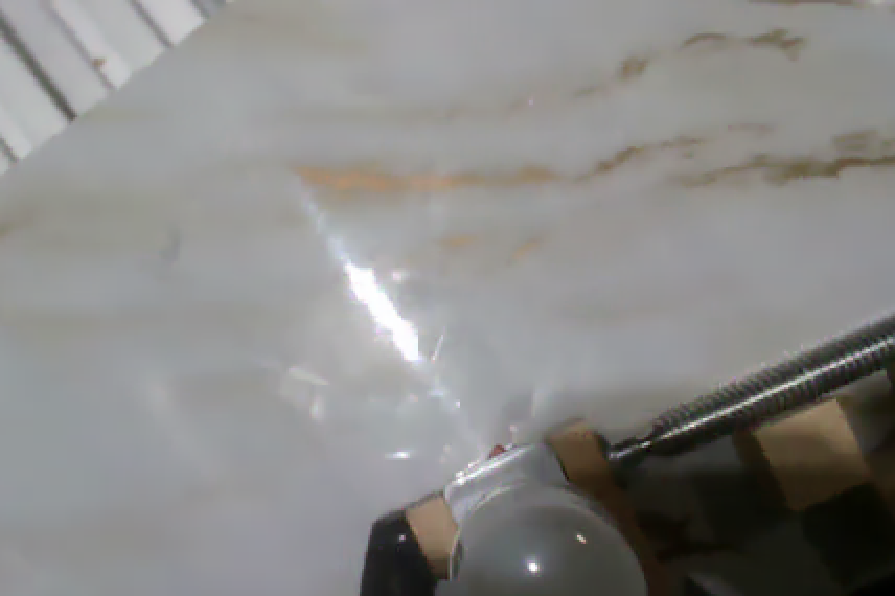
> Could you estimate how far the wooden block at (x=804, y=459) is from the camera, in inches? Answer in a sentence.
In camera coordinates, the wooden block at (x=804, y=459) has a depth of 12.4 inches.
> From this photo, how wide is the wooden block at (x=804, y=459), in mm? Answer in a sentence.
For the wooden block at (x=804, y=459), the width is 32 millimeters.
